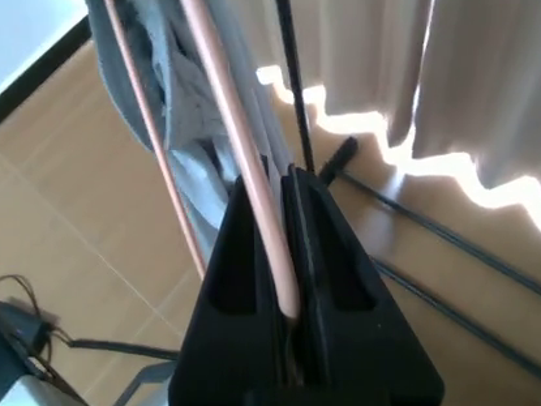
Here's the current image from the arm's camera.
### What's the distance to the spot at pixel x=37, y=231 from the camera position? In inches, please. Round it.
Approx. 52 in.

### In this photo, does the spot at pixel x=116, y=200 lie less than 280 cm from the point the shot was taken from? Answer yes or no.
Yes.

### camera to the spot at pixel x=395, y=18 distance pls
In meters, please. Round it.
Approx. 0.83 m.

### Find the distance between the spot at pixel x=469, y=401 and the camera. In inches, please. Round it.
Approx. 36 in.

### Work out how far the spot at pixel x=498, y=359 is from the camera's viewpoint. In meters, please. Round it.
Approx. 0.93 m.

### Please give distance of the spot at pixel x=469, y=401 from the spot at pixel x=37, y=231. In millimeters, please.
Approx. 1284 mm.

